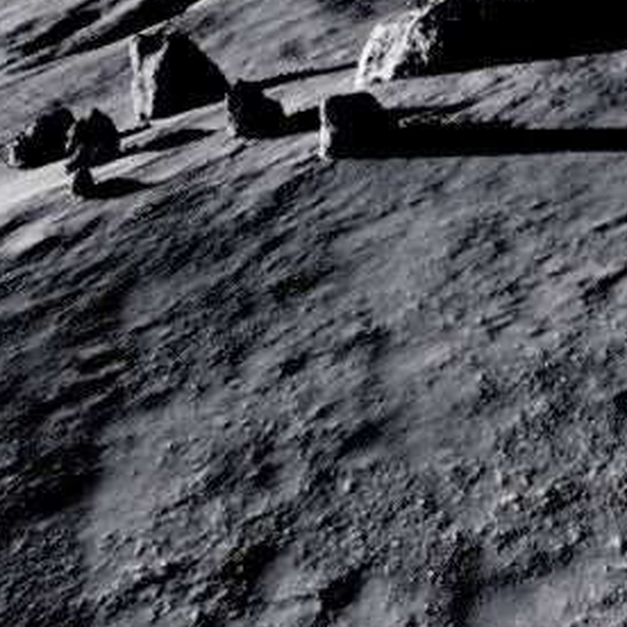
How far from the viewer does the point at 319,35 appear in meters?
54.8

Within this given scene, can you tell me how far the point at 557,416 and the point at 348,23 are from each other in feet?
168

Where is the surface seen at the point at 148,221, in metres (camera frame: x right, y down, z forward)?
(-3.87, -2.12, 16.84)

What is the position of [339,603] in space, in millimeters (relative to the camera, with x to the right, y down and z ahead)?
(252, 2885, 7127)

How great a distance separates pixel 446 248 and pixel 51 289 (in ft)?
25.6

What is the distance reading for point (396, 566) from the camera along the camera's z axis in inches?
292

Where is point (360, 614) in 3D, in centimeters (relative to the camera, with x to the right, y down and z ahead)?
(44, 293, 699)

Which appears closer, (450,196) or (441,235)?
(441,235)

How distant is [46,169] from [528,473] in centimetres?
3704

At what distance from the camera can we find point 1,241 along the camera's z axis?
18.3m

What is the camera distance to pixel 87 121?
3135 centimetres

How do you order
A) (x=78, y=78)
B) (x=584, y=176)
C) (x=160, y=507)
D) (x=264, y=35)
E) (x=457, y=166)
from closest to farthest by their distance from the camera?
(x=160, y=507)
(x=584, y=176)
(x=457, y=166)
(x=264, y=35)
(x=78, y=78)

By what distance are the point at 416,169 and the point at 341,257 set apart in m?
3.59

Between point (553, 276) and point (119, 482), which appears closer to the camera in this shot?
point (119, 482)

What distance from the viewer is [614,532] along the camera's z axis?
7.42 metres

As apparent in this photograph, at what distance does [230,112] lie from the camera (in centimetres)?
2155

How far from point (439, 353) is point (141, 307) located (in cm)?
565

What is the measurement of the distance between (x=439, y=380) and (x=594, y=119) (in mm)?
8549

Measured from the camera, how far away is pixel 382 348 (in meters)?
10.7

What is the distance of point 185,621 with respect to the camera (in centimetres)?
718

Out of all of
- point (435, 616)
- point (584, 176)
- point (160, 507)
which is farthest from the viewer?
point (584, 176)

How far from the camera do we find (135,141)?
34138 millimetres
